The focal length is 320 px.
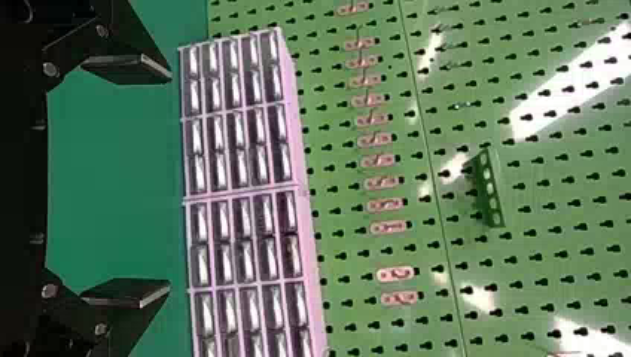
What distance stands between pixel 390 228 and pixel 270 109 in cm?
35.6

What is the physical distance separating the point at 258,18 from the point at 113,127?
0.530 meters

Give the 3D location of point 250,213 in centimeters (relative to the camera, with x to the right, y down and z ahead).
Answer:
(-11.9, 5.7, 57.8)

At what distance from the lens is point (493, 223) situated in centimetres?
64.4

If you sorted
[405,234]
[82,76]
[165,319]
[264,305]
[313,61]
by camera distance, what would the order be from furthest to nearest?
[313,61], [405,234], [264,305], [165,319], [82,76]

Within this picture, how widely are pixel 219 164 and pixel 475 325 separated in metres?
0.599

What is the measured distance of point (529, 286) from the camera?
642 mm

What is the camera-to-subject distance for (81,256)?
36.5cm

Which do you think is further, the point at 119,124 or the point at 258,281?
the point at 258,281

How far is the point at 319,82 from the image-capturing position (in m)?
0.778

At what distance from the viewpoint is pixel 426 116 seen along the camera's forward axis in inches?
28.71

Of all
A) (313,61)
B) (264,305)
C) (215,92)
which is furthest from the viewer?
(313,61)

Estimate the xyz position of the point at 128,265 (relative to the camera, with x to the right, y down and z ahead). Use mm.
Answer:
(-259, 116, 438)

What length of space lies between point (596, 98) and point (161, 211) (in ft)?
2.970

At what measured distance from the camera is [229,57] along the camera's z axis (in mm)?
646

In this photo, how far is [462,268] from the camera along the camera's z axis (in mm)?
677

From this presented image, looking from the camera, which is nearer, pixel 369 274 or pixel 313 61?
pixel 369 274

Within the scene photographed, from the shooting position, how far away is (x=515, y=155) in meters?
0.689

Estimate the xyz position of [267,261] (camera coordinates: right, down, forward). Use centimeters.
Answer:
(-8.7, 13.9, 56.3)

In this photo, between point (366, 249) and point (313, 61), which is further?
point (313, 61)

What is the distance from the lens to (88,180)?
1.288ft

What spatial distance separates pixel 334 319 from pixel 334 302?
0.034 metres

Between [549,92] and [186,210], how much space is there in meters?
0.807
